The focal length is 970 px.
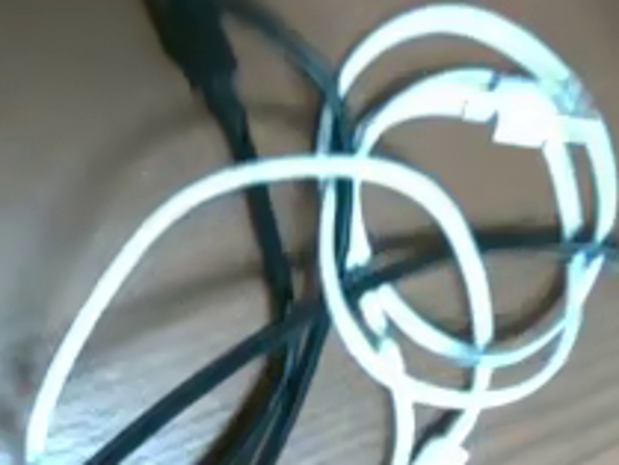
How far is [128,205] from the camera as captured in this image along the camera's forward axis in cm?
21.0

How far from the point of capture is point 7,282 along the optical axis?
20.1 centimetres

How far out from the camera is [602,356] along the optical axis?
0.260m

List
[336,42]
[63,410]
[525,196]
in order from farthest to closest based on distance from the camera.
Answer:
1. [525,196]
2. [336,42]
3. [63,410]

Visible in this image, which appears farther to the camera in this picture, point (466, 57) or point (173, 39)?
point (466, 57)

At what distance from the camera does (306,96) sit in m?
0.225

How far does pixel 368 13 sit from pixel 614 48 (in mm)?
76

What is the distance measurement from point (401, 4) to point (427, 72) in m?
0.018

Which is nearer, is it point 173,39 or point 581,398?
point 173,39

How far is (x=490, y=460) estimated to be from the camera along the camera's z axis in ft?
0.807

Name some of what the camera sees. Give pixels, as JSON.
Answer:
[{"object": "white cable", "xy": [502, 116]}]

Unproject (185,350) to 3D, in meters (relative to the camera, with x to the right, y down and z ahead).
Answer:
(-0.026, 0.026, 0.215)

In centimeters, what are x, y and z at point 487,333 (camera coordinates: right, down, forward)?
(4.6, 2.6, 24.4)

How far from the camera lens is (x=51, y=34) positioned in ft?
0.668

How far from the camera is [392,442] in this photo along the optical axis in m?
0.235

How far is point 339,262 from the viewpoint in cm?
22.7

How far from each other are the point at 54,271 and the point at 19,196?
1.6 cm

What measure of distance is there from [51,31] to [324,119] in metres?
0.061
